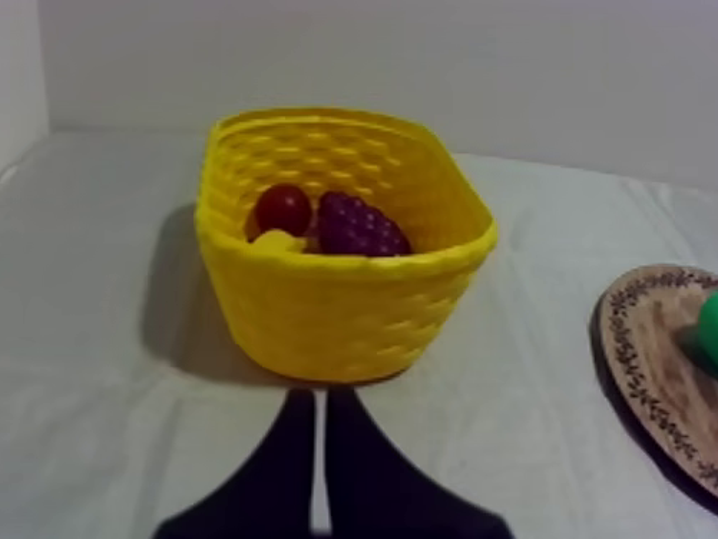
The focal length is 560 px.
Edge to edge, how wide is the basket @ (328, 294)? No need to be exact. 7 inches
